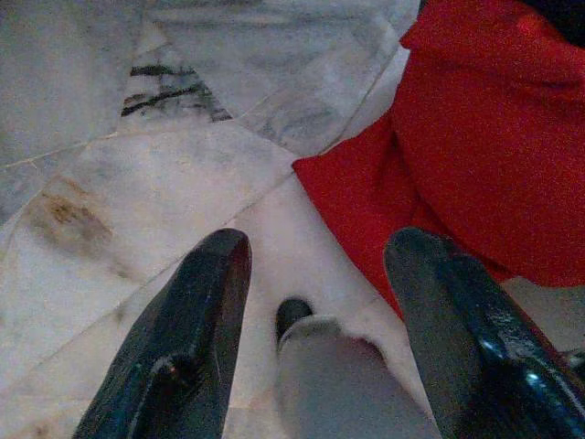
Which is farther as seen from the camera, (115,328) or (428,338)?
(115,328)

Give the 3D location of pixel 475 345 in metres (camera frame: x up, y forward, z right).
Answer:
(-0.020, 0.060, 0.029)

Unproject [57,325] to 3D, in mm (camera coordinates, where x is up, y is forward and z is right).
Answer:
(-180, 628, -408)

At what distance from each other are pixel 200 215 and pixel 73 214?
223mm

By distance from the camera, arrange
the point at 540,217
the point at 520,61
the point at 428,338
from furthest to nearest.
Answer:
the point at 540,217 > the point at 520,61 > the point at 428,338

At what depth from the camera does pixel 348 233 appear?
0.603 meters

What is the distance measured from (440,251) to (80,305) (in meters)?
0.696

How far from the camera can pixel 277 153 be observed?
0.673 metres

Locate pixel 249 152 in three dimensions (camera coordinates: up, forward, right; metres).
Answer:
(0.121, 0.671, -0.086)

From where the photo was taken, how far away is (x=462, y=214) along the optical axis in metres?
0.458

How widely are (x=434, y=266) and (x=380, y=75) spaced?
0.695m

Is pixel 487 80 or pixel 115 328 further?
pixel 115 328

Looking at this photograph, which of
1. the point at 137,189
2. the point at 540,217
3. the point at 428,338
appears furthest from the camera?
the point at 137,189

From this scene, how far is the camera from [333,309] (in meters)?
0.643

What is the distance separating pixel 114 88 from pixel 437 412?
751 mm

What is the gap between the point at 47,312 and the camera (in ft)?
2.067

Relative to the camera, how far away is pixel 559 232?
359mm

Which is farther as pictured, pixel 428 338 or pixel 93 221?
pixel 93 221

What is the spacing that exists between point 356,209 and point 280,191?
0.148 m

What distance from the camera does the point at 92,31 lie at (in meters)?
0.683

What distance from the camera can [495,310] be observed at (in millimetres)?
64

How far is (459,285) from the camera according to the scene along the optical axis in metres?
0.069

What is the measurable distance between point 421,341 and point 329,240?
572 millimetres
